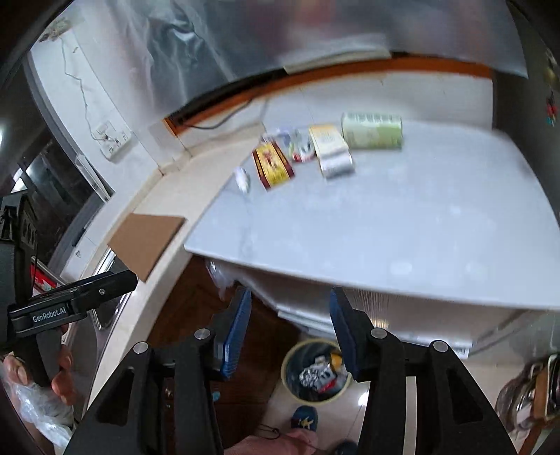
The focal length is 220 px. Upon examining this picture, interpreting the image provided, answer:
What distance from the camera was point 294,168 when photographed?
40.1 cm

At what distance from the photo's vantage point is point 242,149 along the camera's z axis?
57.5 centimetres

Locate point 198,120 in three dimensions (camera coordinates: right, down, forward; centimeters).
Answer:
(-29.6, -39.7, 61.3)

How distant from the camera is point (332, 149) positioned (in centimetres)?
31.7

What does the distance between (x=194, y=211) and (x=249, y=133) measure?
30.8cm

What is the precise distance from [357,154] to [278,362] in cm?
83.6

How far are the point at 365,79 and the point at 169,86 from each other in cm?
52.1

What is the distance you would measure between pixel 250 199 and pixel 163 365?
1.147 ft

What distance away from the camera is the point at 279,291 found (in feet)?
1.73

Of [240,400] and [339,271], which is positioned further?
[240,400]

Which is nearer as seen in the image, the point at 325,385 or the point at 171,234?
the point at 171,234

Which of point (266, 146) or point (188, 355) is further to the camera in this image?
point (266, 146)

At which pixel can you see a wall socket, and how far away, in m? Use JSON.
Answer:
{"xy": [114, 140], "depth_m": 0.608}

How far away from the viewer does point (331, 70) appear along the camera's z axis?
1.164 feet

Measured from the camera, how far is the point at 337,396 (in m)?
0.54

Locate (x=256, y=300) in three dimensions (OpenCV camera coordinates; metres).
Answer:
(-0.091, 0.188, 0.643)

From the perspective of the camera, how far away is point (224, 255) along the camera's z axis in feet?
1.08

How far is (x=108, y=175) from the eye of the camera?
640 mm
